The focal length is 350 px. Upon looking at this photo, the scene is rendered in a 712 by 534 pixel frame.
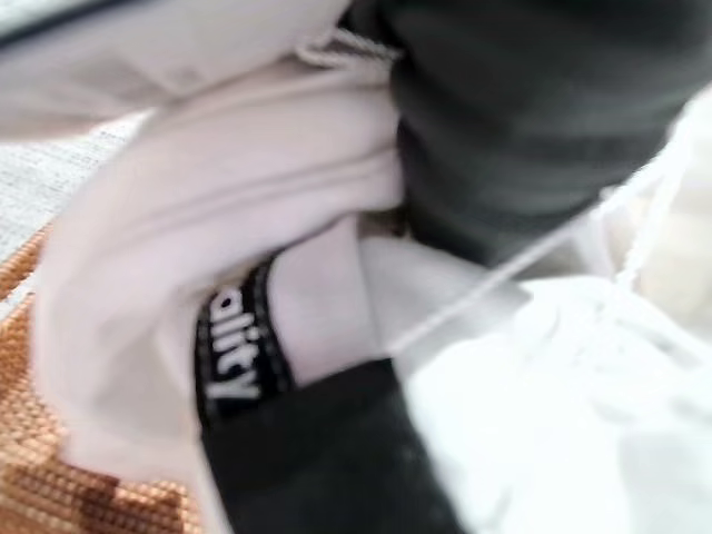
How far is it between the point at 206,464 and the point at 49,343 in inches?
1.90

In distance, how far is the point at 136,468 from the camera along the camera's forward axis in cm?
9.3

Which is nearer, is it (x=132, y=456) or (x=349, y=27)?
(x=349, y=27)

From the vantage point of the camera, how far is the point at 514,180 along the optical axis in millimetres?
69

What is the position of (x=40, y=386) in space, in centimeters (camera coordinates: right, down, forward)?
(-7.9, 2.4, 8.5)

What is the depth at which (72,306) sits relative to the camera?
0.085m

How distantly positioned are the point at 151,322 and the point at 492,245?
0.086 metres

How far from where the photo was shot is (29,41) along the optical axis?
49mm

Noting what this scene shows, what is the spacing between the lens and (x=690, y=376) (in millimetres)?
97

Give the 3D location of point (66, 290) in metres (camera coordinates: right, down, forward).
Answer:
(-0.071, 0.001, 0.083)

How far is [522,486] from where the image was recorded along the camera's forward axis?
7.8cm

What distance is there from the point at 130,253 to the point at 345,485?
7.7 centimetres

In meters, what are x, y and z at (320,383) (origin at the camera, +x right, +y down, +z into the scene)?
(-0.012, 0.025, 0.092)

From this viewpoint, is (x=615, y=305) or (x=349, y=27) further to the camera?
(x=615, y=305)

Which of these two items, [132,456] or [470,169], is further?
[132,456]

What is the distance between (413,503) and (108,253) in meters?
0.096

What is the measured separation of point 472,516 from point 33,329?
0.110m

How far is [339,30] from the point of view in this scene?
7.2cm

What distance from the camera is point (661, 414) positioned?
95 mm

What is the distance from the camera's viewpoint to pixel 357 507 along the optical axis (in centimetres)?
8.1
